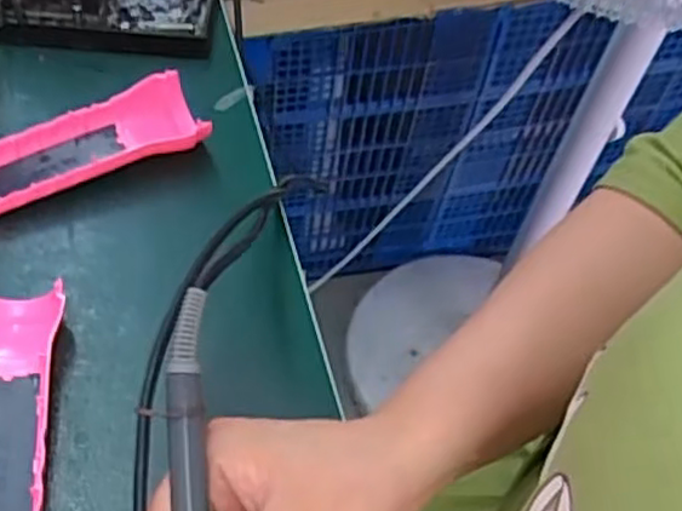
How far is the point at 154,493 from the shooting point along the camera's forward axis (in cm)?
28.2

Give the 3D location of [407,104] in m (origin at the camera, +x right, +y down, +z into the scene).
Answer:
(0.074, -0.186, 1.060)

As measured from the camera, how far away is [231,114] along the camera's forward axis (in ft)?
1.627

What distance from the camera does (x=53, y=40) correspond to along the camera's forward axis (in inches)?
19.82

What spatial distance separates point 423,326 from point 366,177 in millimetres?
255

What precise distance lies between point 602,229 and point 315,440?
160 mm

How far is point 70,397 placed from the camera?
36.5cm

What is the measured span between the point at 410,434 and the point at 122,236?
20.8 cm

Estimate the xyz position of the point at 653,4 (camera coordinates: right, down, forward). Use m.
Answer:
(0.208, -0.171, 0.625)

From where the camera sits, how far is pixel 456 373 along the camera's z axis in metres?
0.325

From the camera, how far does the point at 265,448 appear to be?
285mm

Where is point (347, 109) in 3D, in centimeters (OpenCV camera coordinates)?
(0.0, -18.1, 104.4)

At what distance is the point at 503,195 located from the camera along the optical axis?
1.279 m

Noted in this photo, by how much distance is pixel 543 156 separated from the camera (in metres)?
1.227

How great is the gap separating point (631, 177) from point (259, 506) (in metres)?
0.223

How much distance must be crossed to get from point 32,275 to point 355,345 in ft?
2.739

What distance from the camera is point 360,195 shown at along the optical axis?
1.196 m

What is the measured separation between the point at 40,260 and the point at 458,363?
0.222m
